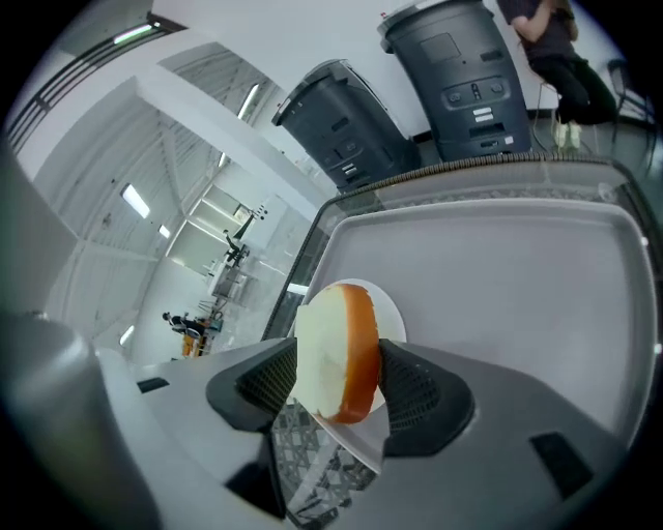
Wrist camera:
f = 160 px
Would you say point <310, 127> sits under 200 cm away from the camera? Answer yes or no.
yes
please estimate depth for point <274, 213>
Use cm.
about 399.4 cm
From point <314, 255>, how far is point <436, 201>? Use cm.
about 25.7 cm
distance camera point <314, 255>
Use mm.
about 351 mm
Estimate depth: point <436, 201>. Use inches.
about 7.7 in
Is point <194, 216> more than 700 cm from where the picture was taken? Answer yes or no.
no
